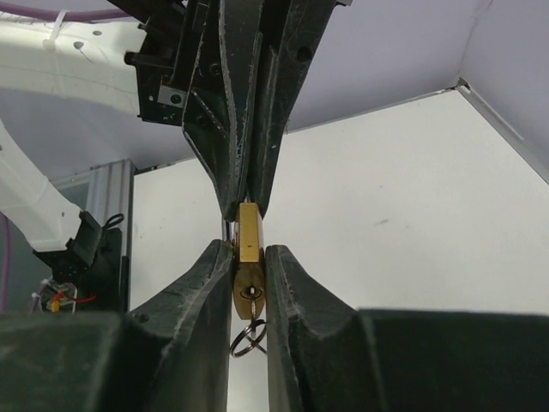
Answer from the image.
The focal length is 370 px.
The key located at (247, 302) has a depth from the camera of 13cm.
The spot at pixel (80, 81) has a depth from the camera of 29cm.
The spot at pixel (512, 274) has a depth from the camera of 53cm.
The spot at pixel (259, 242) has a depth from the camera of 14cm.
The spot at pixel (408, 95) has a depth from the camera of 83cm.
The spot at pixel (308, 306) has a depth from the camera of 8cm.
